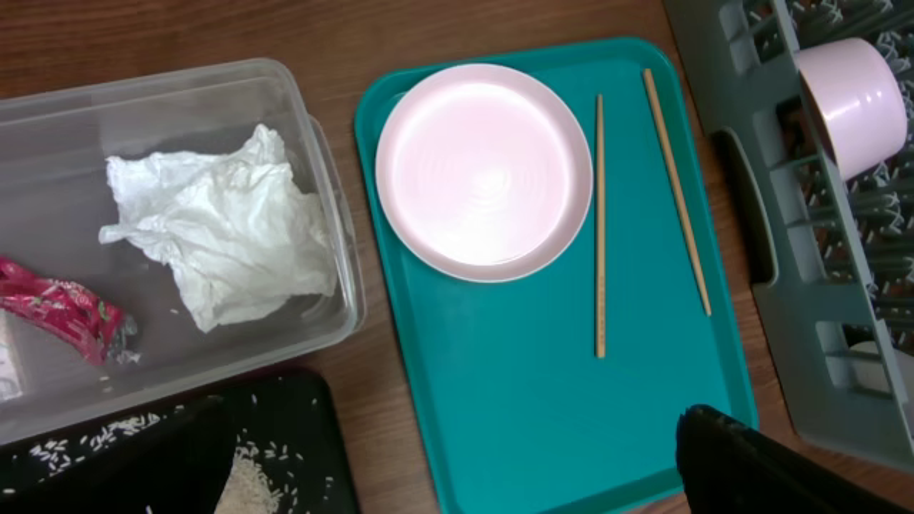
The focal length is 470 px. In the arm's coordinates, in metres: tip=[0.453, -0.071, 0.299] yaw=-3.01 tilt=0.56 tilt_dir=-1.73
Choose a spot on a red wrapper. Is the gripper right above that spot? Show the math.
Red wrapper: at (54, 304)
Where the gripper would land: (391, 325)
Error right in the image ≈ -0.237 m
Error up in the image ≈ 0.014 m
Image right, in the arm's axes = (cos(yaw), sin(yaw)) = (cos(-3.01), sin(-3.01)) = (-0.991, -0.131)
Image up, in the arm's axes = (-sin(yaw), cos(yaw)) = (0.131, -0.991)
Move = error right × image right + error up × image up = -0.237 × (-0.991, -0.131) + 0.014 × (0.131, -0.991) = (0.237, 0.017) m
New position = tip + move = (0.453, -0.071) + (0.237, 0.017) = (0.690, -0.054) m
Length of the move = √(0.237² + 0.017²) = 0.238 m
Lined up (within 0.02 m)? 0.238 ≥ 0.02, so no
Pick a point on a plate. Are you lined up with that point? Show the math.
Plate: at (483, 163)
Where the gripper would land: (391, 325)
Error right in the image ≈ 0.076 m
Error up in the image ≈ 0.142 m
Image right, in the arm's axes = (cos(yaw), sin(yaw)) = (cos(-3.01), sin(-3.01)) = (-0.991, -0.131)
Image up, in the arm's axes = (-sin(yaw), cos(yaw)) = (0.131, -0.991)
Move = error right × image right + error up × image up = 0.076 × (-0.991, -0.131) + 0.142 × (0.131, -0.991) = (-0.057, -0.151) m
New position = tip + move = (0.453, -0.071) + (-0.057, -0.151) = (0.396, -0.222) m
Length of the move = √((-0.057)² + (-0.151)²) = 0.161 m
Lined up (within 0.02 m)? 0.161 ≥ 0.02, so no
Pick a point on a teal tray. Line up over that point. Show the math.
Teal tray: at (547, 421)
Where the gripper would land: (391, 325)
Error right in the image ≈ 0.138 m
Error up in the image ≈ -0.084 m
Image right, in the arm's axes = (cos(yaw), sin(yaw)) = (cos(-3.01), sin(-3.01)) = (-0.991, -0.131)
Image up, in the arm's axes = (-sin(yaw), cos(yaw)) = (0.131, -0.991)
Move = error right × image right + error up × image up = 0.138 × (-0.991, -0.131) + (-0.084) × (0.131, -0.991) = (-0.148, 0.065) m
New position = tip + move = (0.453, -0.071) + (-0.148, 0.065) = (0.305, -0.006) m
Length of the move = √((-0.148)² + 0.065²) = 0.162 m
Lined up before the move (within 0.02 m)? 0.162 ≥ 0.02, so no
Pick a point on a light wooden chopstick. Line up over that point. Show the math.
Light wooden chopstick: at (649, 76)
Where the gripper would land: (391, 325)
Error right in the image ≈ 0.237 m
Error up in the image ≈ 0.238 m
Image right, in the arm's axes = (cos(yaw), sin(yaw)) = (cos(-3.01), sin(-3.01)) = (-0.991, -0.131)
Image up, in the arm's axes = (-sin(yaw), cos(yaw)) = (0.131, -0.991)
Move = error right × image right + error up × image up = 0.237 × (-0.991, -0.131) + 0.238 × (0.131, -0.991) = (-0.204, -0.267) m
New position = tip + move = (0.453, -0.071) + (-0.204, -0.267) = (0.249, -0.338) m
Length of the move = √((-0.204)² + (-0.267)²) = 0.336 m
Lined up before the move (within 0.02 m)? 0.336 ≥ 0.02, so no
